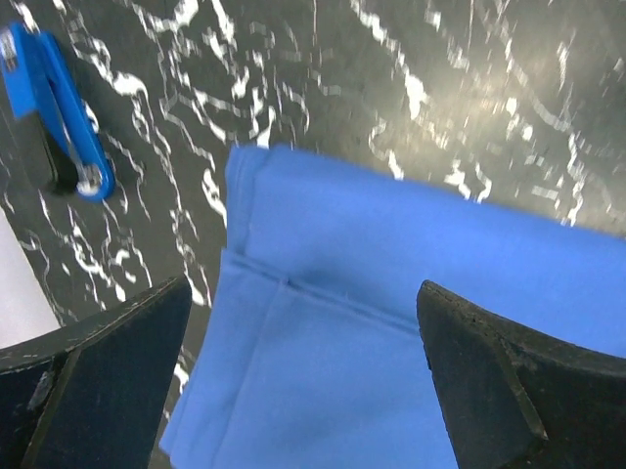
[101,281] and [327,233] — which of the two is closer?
[327,233]

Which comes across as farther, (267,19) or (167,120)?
(167,120)

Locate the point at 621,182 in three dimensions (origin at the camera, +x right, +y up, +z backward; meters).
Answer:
(0.217, 0.038, -0.261)

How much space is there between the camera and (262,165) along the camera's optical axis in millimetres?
250

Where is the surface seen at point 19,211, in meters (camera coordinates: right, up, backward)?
(-0.275, 0.024, -0.363)

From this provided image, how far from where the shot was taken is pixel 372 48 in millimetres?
284

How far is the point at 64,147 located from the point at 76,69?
0.083 meters

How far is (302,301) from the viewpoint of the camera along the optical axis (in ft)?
0.816

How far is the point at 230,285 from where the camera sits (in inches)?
10.43

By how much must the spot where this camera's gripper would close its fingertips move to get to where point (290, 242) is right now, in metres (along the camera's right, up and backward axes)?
(-0.008, 0.015, -0.099)

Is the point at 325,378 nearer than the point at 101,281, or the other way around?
the point at 325,378

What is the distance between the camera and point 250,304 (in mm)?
260

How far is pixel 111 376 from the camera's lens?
9.0 cm

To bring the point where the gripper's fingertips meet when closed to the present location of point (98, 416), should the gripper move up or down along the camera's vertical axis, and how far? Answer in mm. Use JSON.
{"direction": "down", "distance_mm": 21}

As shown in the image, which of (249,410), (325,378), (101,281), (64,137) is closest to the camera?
(325,378)

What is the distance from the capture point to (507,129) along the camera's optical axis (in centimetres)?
27.1

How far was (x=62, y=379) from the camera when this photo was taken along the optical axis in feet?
0.237

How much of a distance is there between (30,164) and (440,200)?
0.994ft

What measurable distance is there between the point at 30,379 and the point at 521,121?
305 millimetres

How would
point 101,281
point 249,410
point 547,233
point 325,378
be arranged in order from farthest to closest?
point 101,281
point 249,410
point 325,378
point 547,233

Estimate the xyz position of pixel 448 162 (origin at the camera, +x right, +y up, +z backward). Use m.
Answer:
(0.105, 0.055, -0.282)

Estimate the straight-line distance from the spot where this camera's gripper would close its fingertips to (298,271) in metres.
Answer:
0.102

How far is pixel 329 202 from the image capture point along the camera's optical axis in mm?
236

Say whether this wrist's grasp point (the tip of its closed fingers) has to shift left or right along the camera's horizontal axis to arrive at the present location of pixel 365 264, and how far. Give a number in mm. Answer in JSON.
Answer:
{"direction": "right", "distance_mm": 39}

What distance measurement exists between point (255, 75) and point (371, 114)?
0.097 metres

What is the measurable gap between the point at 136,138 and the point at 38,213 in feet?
0.418

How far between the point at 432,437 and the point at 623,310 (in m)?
0.139
